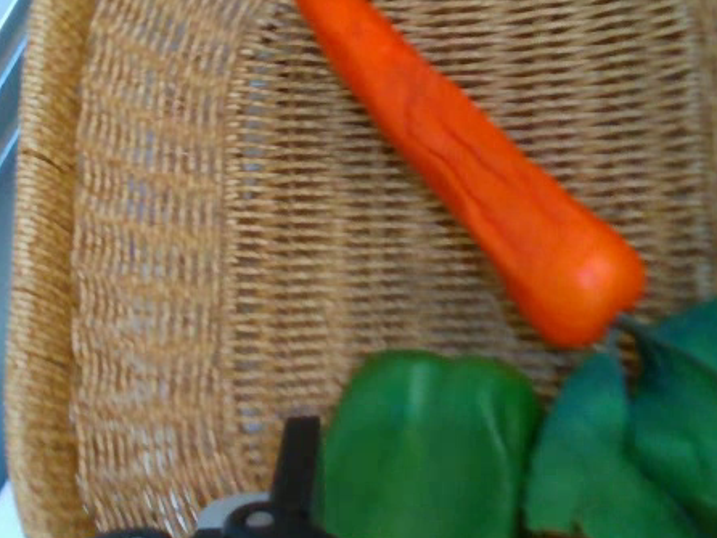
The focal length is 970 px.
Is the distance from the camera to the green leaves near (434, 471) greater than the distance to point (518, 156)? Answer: No.
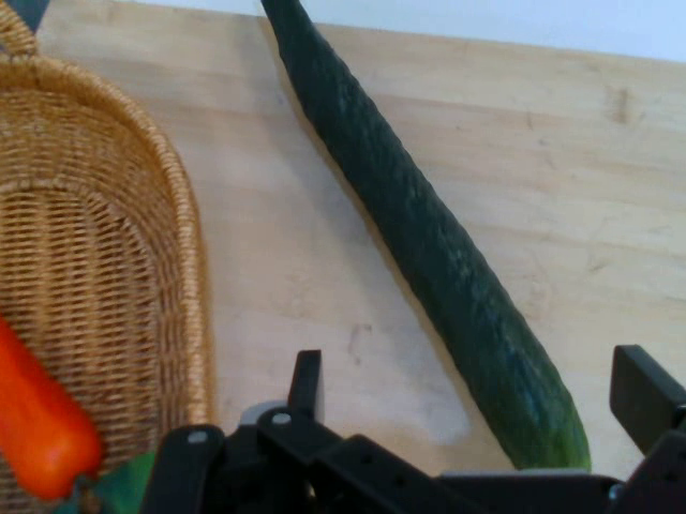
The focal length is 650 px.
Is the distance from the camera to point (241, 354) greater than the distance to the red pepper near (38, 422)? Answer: Yes.
